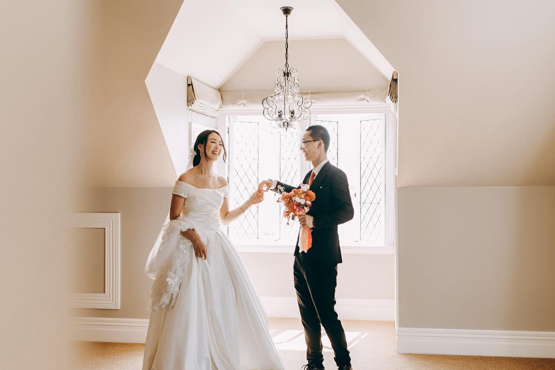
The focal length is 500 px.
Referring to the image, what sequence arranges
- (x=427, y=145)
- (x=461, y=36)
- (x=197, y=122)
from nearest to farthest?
(x=461, y=36) → (x=427, y=145) → (x=197, y=122)

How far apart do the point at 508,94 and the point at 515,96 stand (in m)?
0.05

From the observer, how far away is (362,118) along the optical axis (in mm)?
4885

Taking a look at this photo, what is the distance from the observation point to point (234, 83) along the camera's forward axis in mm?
4860

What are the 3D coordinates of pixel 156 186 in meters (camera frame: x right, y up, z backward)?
(-0.96, -0.01, -3.95)

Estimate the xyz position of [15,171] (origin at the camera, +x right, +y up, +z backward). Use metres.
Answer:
(-0.12, 0.01, -0.22)

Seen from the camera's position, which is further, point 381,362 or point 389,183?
point 389,183

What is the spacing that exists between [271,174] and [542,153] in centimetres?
244

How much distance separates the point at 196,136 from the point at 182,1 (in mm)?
1565

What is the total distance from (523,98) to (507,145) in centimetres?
40

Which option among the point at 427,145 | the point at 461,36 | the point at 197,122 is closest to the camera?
the point at 461,36

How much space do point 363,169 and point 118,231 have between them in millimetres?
2360

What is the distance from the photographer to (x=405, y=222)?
12.4 ft

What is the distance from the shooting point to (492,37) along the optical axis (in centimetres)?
297

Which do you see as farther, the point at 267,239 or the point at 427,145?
the point at 267,239

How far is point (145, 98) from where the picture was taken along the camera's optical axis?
336 cm

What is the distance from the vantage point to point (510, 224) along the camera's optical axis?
3726 millimetres

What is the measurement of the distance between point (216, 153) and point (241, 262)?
716mm

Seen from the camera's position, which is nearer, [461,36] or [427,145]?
[461,36]

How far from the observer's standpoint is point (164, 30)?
10.2 feet

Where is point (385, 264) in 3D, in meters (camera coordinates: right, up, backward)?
(1.01, -0.75, -4.73)

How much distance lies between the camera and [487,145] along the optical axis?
3518mm

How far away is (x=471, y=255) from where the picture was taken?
3753 millimetres
